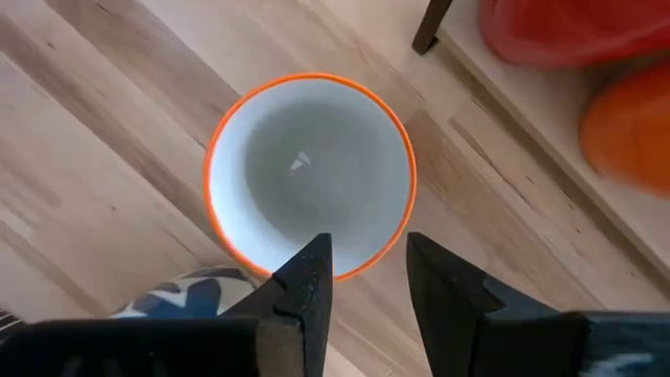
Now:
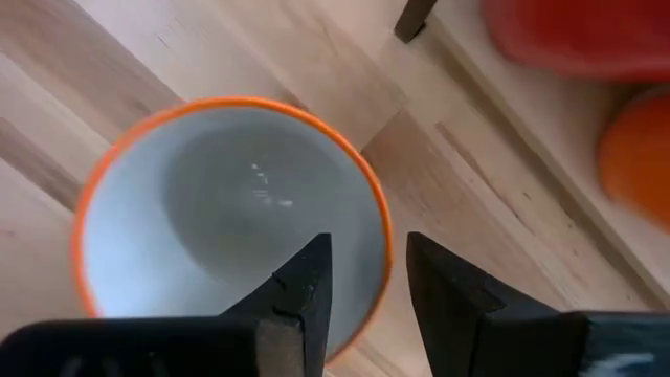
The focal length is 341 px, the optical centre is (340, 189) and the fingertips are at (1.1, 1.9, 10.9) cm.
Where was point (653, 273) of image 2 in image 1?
[652, 247]
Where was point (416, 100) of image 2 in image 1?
[431, 100]
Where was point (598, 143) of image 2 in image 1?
[580, 123]
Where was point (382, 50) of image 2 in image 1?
[403, 62]
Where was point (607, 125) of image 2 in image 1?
[588, 107]
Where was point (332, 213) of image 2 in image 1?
[369, 189]
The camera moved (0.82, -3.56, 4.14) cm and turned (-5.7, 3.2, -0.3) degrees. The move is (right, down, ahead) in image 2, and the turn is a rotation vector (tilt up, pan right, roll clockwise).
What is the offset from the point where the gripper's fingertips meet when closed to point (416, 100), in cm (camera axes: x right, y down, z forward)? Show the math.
Match in image 1: (431, 100)
Lens distortion: small
With the camera's turn undone = (431, 100) rotated by (5.7, -3.2, 0.3) degrees = (414, 65)
Shift in y = 65 - 100 = -35 px
Pixels from centre = 65 - 189 = -124 px
Depth = (focal length · move down - pixels from centre · move ahead) / shift = (341 · (-3.56) - (-124) · 4.14) / (-35) = (-1213.96 - (-513.36)) / (-35) = -700.6 / (-35) = 20.0 cm
Right of the camera = (x - centre x) · depth / focal length = (416 - 340) · 20.0 / 341 = 4.5 cm
Down from the camera = (y - centre y) · depth / focal length = (100 - 189) · 20.0 / 341 = -5.2 cm
Offset = (right, down, depth) - fingertips = (4.5, -5.2, 20.0) - (1.1, 1.9, 10.9) = (3.4, -7.1, 9.1) cm
Between the fingers? no
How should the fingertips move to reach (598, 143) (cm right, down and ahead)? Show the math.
Match in image 1: (580, 123)
Lens distortion: small
With the camera's turn undone = (580, 123) rotated by (5.7, -3.2, 0.3) degrees = (558, 91)
Shift in y = 91 - 143 = -52 px
Pixels from centre = 91 - 189 = -98 px
Depth = (focal length · move down - pixels from centre · move ahead) / shift = (341 · (-3.56) - (-98) · 4.14) / (-52) = (-1213.96 - (-405.72)) / (-52) = -808.24 / (-52) = 15.5 cm
Right of the camera = (x - centre x) · depth / focal length = (598 - 340) · 15.5 / 341 = 11.7 cm
Down from the camera = (y - centre y) · depth / focal length = (143 - 189) · 15.5 / 341 = -2.1 cm
Offset = (right, down, depth) - fingertips = (11.7, -2.1, 15.5) - (1.1, 1.9, 10.9) = (10.6, -4.0, 4.6) cm
Between the fingers? no
